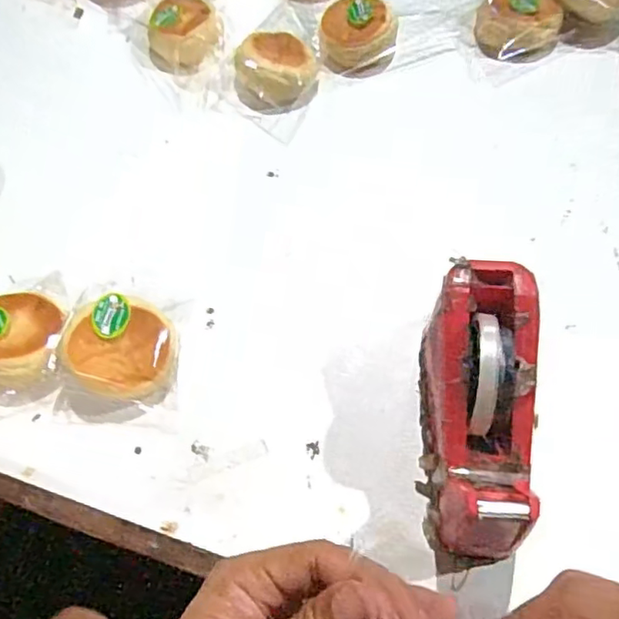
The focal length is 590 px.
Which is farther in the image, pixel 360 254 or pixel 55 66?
pixel 55 66

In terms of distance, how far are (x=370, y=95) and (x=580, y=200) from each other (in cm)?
25.2

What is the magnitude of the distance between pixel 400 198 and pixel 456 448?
27.7cm

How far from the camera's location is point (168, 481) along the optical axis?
1.584ft

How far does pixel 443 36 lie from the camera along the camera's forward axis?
678mm

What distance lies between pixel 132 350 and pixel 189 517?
0.474 feet

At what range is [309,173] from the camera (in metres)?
0.620

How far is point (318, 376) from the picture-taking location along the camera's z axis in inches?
20.61

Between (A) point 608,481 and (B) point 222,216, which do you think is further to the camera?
(B) point 222,216

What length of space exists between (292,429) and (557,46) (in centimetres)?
53.2

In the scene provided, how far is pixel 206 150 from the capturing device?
2.084ft

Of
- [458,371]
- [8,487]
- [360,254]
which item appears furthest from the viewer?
[360,254]

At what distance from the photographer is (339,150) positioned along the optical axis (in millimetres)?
633

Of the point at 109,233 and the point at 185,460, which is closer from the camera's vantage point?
the point at 185,460

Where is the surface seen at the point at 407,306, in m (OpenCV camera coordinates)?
(0.091, -0.003, 0.546)

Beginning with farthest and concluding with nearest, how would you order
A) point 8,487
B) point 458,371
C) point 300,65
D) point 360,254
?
point 300,65, point 360,254, point 8,487, point 458,371

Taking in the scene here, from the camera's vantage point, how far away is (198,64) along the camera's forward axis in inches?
25.49

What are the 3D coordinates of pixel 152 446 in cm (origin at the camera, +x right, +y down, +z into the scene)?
(-13.2, 11.6, 49.4)

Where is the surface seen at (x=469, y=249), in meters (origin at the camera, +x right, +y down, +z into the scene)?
(0.153, -0.057, 0.565)

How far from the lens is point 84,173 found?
62.6 centimetres

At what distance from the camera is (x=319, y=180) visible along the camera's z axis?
617 millimetres

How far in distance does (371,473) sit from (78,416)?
0.835 ft

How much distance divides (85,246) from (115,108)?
0.177 meters
